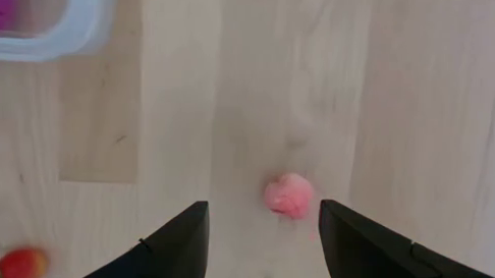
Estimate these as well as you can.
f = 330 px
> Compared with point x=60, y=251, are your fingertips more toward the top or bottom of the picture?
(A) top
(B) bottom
(A)
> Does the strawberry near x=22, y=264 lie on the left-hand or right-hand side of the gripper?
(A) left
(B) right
(A)
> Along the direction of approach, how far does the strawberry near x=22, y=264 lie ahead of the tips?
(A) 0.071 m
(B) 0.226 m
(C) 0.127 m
(A)
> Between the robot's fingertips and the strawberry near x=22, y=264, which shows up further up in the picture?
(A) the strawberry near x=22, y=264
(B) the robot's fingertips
(B)
